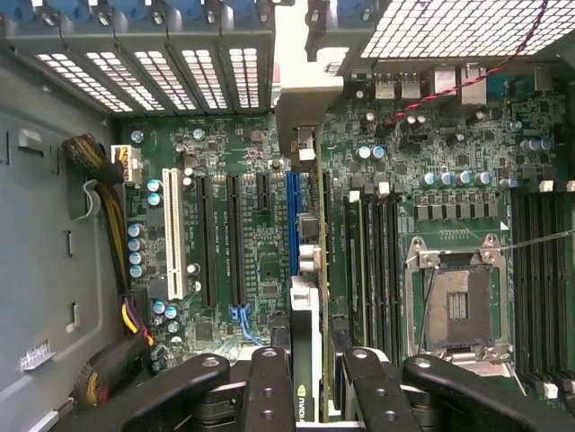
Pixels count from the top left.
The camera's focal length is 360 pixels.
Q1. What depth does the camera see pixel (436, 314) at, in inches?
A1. 9.9

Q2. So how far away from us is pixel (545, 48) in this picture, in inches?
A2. 8.3

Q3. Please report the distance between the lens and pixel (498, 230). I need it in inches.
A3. 10.1

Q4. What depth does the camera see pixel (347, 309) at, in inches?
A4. 9.8

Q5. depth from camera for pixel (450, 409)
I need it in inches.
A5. 3.6

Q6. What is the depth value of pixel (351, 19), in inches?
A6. 5.5

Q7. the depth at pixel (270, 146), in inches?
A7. 9.7

